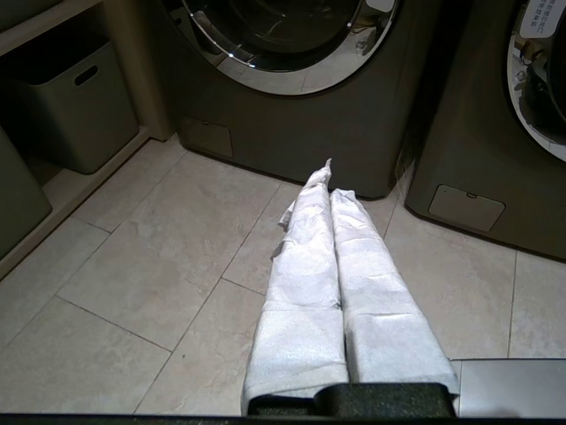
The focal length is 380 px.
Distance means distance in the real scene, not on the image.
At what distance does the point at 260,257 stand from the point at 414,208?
0.441 m

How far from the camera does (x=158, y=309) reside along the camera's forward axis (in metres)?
0.925

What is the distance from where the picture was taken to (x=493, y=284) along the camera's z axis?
0.952 meters

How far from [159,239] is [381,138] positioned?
62.8 cm

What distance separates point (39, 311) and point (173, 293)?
12.11 inches

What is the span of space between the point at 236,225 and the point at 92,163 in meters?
0.445

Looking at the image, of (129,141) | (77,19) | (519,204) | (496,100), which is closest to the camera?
(496,100)

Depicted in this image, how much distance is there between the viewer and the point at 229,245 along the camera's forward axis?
1037 millimetres

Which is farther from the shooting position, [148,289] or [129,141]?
[129,141]

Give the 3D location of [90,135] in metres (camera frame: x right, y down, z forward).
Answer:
(-0.520, -0.208, 1.076)

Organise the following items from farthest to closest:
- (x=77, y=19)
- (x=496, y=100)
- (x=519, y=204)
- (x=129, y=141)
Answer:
(x=129, y=141) > (x=77, y=19) > (x=519, y=204) > (x=496, y=100)

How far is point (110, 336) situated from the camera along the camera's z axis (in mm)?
884

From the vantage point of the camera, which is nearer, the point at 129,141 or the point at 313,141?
the point at 313,141

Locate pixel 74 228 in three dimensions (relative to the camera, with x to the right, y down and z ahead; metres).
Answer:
(-0.565, 0.044, 1.077)

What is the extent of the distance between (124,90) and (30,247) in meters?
0.496

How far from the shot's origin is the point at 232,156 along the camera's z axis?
3.871ft

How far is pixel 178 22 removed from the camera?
917mm

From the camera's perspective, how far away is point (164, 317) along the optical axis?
2.991 ft

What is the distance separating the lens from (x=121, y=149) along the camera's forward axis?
1214mm

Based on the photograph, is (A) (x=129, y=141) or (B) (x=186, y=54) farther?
(A) (x=129, y=141)

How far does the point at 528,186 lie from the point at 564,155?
0.113 m

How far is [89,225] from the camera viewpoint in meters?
1.084

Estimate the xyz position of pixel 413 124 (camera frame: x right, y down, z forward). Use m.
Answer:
(0.325, -0.218, 0.974)
